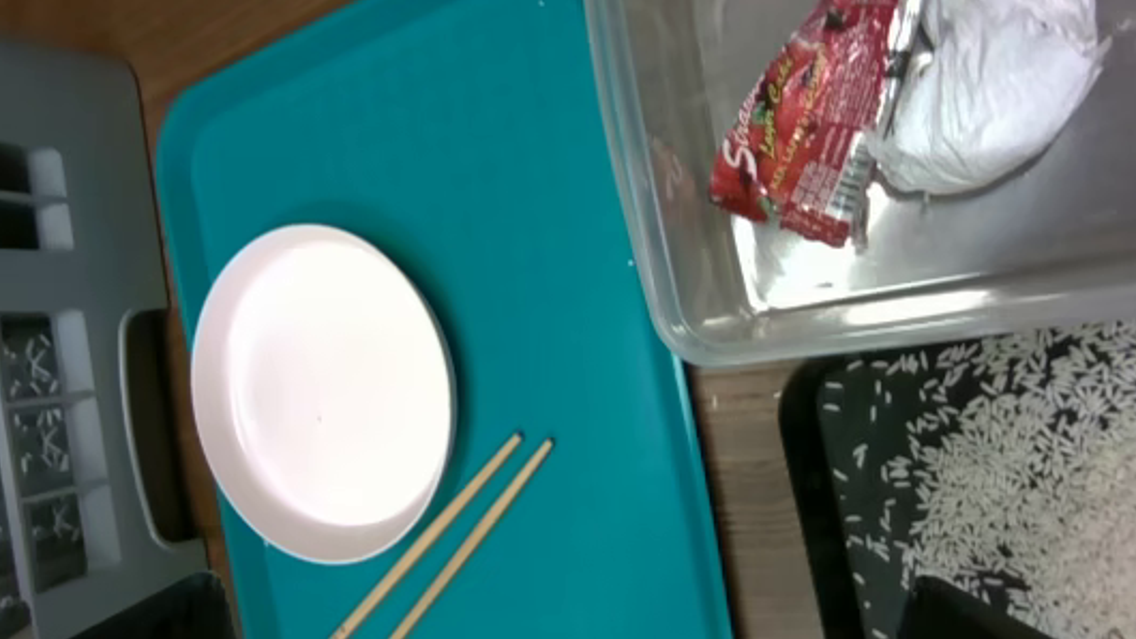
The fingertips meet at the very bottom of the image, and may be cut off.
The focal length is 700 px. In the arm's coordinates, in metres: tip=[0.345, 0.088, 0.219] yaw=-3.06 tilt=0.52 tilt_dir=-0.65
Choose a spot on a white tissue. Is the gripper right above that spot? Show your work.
White tissue: at (984, 71)
Going straight down, the gripper lands at: (767, 395)
Error right in the image ≈ 0.070 m
Error up in the image ≈ 0.117 m
Image right, in the arm's axes = (cos(yaw), sin(yaw)) = (cos(-3.06), sin(-3.06)) = (-0.997, -0.082)
Image up, in the arm's axes = (-sin(yaw), cos(yaw)) = (0.082, -0.997)
Move = error right · image right + error up · image up = 0.070 · (-0.997, -0.082) + 0.117 · (0.082, -0.997) = (-0.060, -0.122) m
New position = tip + move = (0.345, 0.088) + (-0.060, -0.122) = (0.285, -0.034) m
Distance to move = √((-0.060)² + (-0.122)²) = 0.136 m
Lined up (within 0.02 m)? 0.136 ≥ 0.02, so no
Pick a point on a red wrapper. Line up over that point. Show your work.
Red wrapper: at (806, 103)
Going straight down, the gripper lands at: (767, 395)
Error right in the image ≈ 0.014 m
Error up in the image ≈ 0.116 m
Image right, in the arm's axes = (cos(yaw), sin(yaw)) = (cos(-3.06), sin(-3.06)) = (-0.997, -0.082)
Image up, in the arm's axes = (-sin(yaw), cos(yaw)) = (0.082, -0.997)
Move = error right · image right + error up · image up = 0.014 · (-0.997, -0.082) + 0.116 · (0.082, -0.997) = (-0.004, -0.117) m
New position = tip + move = (0.345, 0.088) + (-0.004, -0.117) = (0.341, -0.029) m
Distance to move = √((-0.004)² + (-0.117)²) = 0.117 m
Already lined up (within 0.02 m)? 0.117 ≥ 0.02, so no
